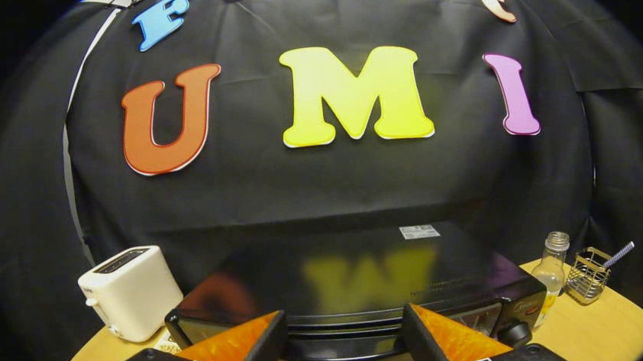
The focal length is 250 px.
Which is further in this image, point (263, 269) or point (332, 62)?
point (332, 62)

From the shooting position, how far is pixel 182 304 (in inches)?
6.11

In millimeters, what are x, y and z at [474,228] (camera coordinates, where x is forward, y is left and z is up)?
(482, -360, -120)

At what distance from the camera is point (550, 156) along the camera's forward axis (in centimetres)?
46.3

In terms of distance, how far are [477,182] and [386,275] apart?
43.5 cm

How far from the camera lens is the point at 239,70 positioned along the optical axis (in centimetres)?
49.7

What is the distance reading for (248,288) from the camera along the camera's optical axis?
0.605ft

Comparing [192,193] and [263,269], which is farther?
[192,193]

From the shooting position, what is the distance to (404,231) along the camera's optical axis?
284 millimetres

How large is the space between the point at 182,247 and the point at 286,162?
31.9 cm

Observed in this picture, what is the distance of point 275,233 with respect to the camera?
467 mm

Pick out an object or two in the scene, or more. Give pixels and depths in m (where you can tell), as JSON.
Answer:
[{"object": "glass bottle", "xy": [554, 267]}, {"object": "black electric oven", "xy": [349, 275], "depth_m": 0.191}, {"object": "wooden table", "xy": [593, 328]}, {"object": "wire holder", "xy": [587, 275]}, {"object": "door handle", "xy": [341, 349], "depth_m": 0.112}, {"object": "white toaster", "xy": [128, 301]}]

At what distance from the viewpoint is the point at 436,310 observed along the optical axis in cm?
12.1

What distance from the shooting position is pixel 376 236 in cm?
27.7

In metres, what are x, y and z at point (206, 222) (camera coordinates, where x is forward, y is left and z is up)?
(0.469, 0.245, -0.093)

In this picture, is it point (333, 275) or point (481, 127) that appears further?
point (481, 127)

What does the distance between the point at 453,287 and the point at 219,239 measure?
0.453 metres

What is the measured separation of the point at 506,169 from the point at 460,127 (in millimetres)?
172
